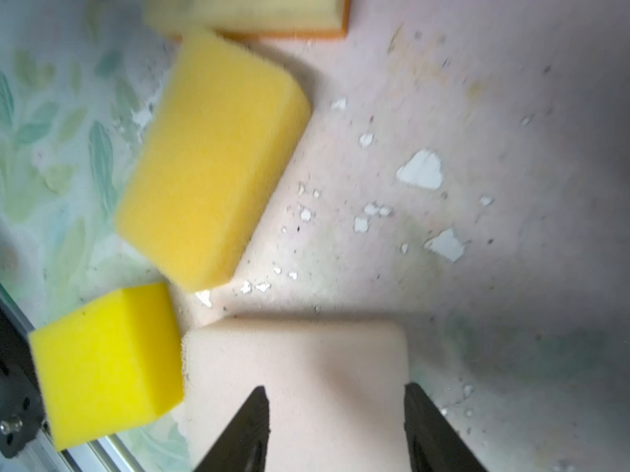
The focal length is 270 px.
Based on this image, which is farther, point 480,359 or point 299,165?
point 299,165

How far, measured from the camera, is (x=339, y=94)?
0.140 metres

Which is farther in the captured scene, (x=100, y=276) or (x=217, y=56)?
(x=100, y=276)

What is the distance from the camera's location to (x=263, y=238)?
0.503ft

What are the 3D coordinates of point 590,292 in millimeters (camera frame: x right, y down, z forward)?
(114, 22, 101)

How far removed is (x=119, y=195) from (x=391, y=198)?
0.604ft

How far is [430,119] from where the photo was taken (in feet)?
0.408

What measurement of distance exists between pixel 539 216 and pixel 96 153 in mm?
273

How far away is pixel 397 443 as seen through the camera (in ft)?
0.361

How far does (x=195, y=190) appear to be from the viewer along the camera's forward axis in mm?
137

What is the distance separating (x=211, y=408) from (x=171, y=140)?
127mm

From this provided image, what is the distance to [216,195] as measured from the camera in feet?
0.435

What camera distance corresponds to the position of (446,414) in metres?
0.119

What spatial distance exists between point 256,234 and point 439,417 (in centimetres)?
11.8

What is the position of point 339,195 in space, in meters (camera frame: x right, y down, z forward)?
(0.013, -0.019, 0.139)

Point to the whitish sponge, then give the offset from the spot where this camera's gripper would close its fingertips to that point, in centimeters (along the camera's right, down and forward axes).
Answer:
(296, 355), offset (-1.4, -0.3, 2.8)

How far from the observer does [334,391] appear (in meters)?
0.116

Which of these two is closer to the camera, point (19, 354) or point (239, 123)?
point (239, 123)
